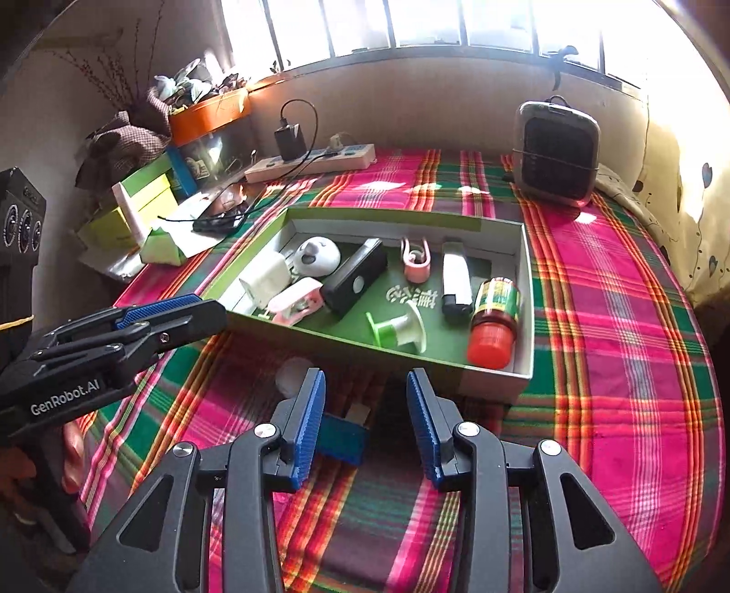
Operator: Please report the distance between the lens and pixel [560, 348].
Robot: 16 centimeters
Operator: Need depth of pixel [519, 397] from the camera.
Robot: 15 centimeters
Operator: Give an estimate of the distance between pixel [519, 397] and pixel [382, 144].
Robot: 55 centimeters
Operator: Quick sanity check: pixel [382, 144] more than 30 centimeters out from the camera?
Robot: yep
